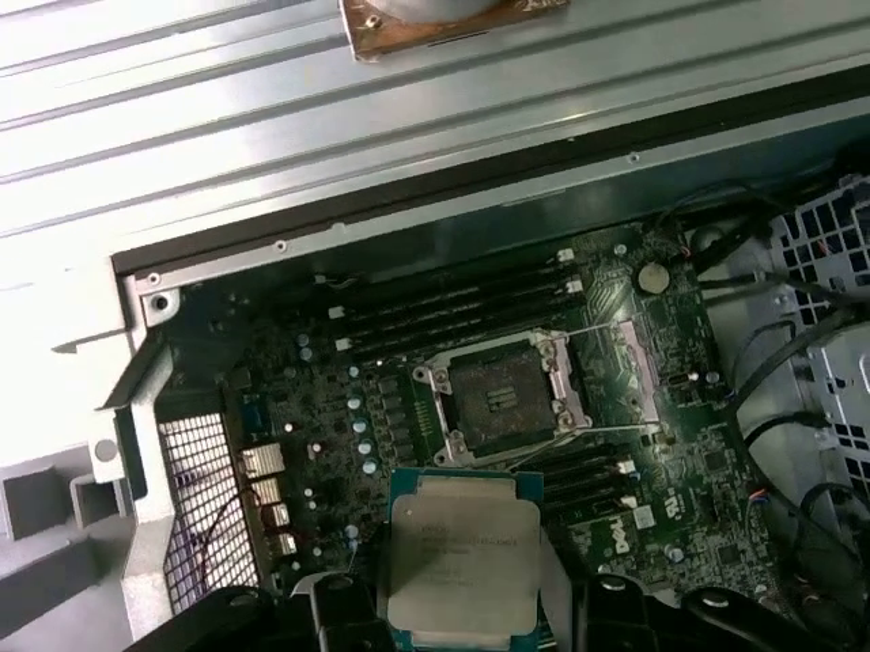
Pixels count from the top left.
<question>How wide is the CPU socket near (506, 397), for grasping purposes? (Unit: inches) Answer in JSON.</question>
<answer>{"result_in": 3.3}</answer>
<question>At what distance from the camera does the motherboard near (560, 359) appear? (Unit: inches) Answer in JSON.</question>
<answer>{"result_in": 13.2}</answer>
